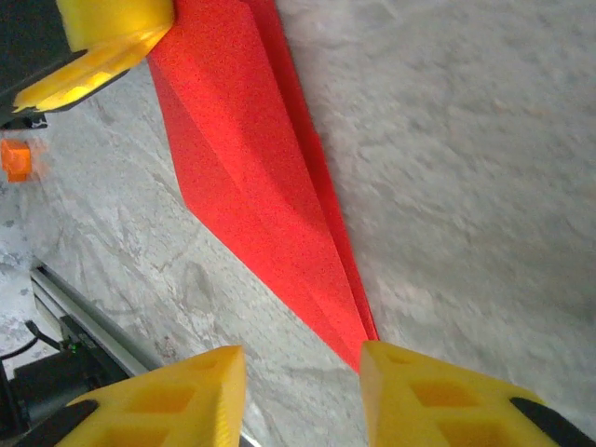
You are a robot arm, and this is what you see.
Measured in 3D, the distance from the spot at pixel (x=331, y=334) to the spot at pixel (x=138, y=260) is 0.172 m.
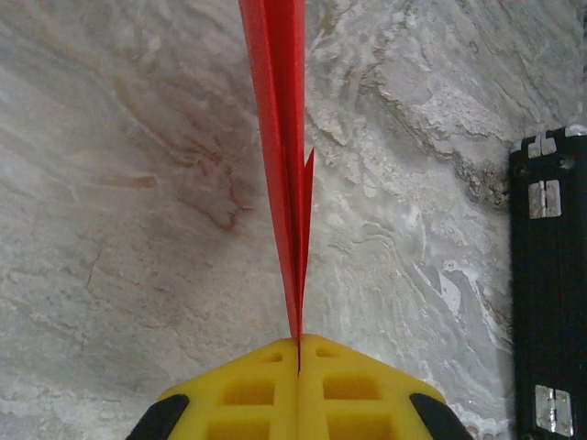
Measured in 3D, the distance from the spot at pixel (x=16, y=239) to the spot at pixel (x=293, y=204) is 0.121 m.
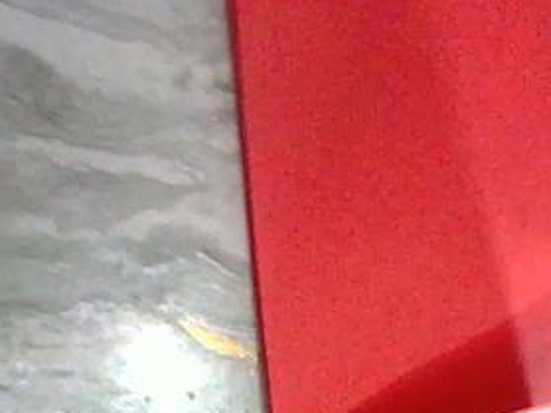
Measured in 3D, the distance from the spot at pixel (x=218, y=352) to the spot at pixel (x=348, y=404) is 0.036 m.
